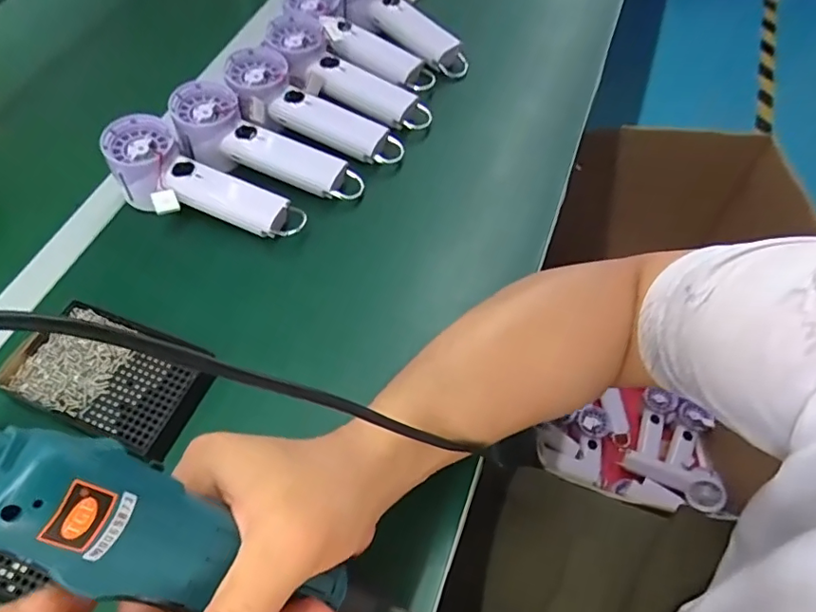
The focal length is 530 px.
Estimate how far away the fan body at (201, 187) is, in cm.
49.1
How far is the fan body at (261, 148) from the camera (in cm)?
50.8
